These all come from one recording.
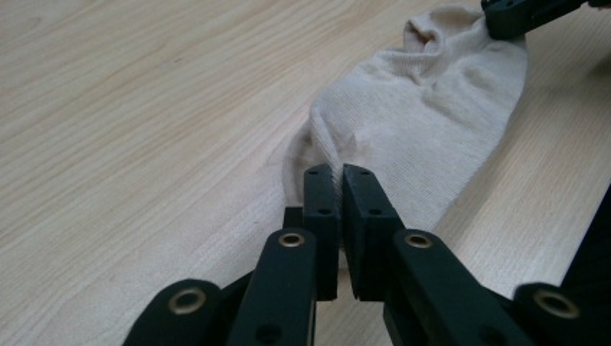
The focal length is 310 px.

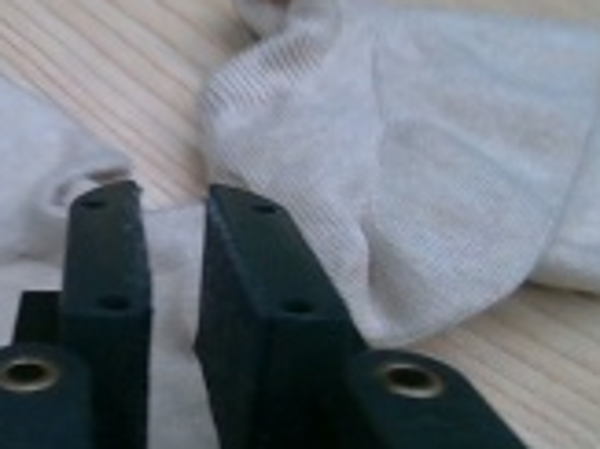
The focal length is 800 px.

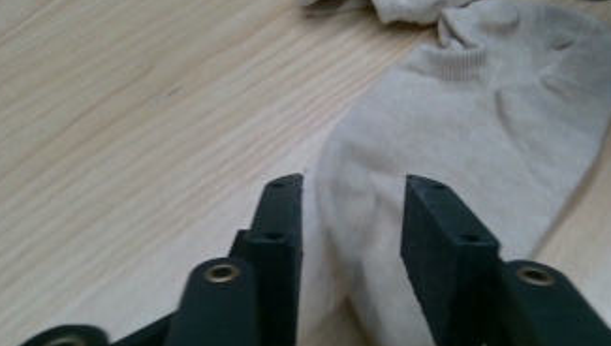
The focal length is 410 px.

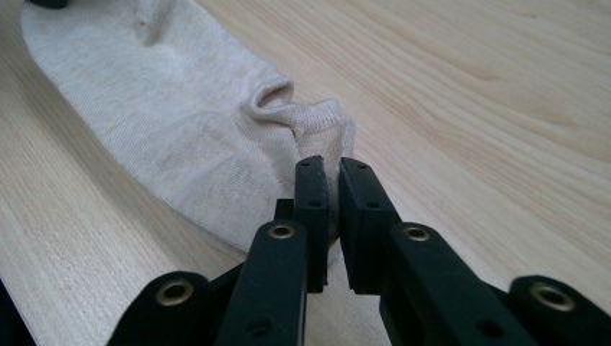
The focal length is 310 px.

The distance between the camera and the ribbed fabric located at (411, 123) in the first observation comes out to 5.9 inches.
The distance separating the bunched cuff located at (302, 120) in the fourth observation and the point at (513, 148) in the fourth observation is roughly 5.2 inches.
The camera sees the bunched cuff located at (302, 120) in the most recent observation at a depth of 4.4 inches.
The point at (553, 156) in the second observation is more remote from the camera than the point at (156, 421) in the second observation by 2.3 inches.
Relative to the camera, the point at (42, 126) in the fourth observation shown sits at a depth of 6.0 inches.
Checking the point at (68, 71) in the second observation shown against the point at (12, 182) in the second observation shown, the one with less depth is the point at (12, 182) in the second observation shown.
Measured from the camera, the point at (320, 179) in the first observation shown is 3.9 inches away.
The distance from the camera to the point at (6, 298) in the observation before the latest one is 5.3 inches.
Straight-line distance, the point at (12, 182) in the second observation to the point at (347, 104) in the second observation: 2.7 inches.
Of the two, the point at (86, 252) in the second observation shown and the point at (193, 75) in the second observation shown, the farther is the point at (193, 75) in the second observation shown.
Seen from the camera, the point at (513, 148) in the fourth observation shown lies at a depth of 6.8 inches.
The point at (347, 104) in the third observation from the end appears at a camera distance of 6.5 inches.
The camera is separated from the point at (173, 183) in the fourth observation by 4.1 inches.
